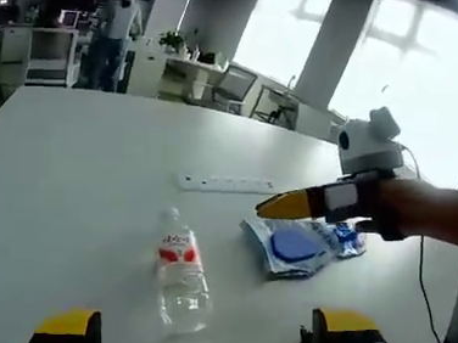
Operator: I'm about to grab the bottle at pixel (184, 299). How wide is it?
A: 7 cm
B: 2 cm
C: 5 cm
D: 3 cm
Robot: C
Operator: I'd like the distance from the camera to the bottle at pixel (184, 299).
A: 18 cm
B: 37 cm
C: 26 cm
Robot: C
